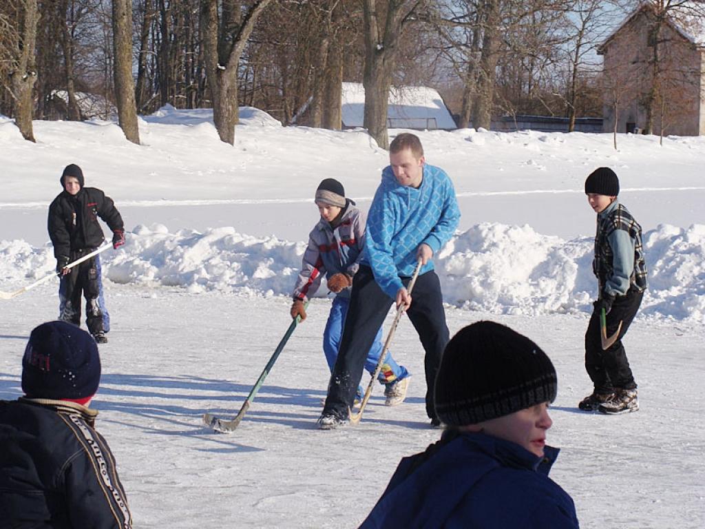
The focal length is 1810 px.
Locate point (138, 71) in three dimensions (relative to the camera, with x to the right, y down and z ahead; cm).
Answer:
(-909, -818, 7690)

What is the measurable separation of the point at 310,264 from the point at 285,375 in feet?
7.31

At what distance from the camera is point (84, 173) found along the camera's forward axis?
126 ft

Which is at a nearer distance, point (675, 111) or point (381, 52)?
point (381, 52)

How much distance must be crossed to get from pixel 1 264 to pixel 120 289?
1.92m

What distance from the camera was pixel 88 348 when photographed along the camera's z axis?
4192 mm

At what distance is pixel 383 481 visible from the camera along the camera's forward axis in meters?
8.04

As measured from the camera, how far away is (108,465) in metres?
4.05

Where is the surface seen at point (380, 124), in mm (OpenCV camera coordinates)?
(797, -4005, 51679)

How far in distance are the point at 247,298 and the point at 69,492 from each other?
14.5 m

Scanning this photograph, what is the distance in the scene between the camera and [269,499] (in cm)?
756

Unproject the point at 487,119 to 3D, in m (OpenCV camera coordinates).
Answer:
(4.83, -5.18, 64.61)

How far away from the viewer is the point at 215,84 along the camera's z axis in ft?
153

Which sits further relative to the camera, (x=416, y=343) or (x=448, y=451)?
(x=416, y=343)

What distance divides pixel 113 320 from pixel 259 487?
866 centimetres

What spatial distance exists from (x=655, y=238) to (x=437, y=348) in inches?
349

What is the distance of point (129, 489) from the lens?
304 inches

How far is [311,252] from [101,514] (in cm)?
642

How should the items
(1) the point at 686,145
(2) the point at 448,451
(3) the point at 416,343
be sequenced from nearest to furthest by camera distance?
(2) the point at 448,451 < (3) the point at 416,343 < (1) the point at 686,145

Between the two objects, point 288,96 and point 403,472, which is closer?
point 403,472

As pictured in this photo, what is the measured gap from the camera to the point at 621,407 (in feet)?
34.3

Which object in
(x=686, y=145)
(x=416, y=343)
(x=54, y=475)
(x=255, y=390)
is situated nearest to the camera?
(x=54, y=475)

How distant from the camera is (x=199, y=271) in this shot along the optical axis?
1975cm
